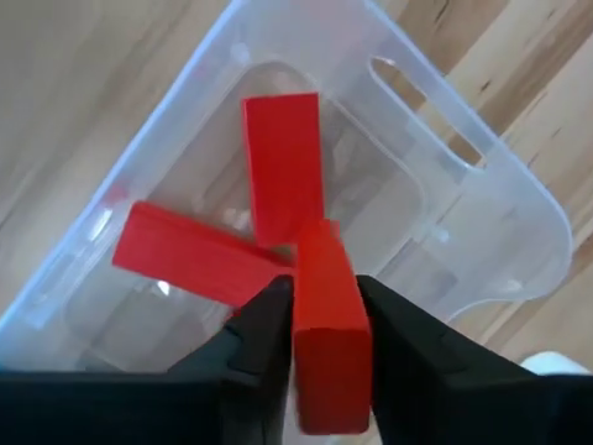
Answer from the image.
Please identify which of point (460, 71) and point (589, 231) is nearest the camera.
point (460, 71)
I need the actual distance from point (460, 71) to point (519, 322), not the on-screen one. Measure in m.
0.151
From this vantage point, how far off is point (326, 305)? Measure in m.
0.080
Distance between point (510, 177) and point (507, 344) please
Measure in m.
0.104
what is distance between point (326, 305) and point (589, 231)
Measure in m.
0.222
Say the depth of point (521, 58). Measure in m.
0.195
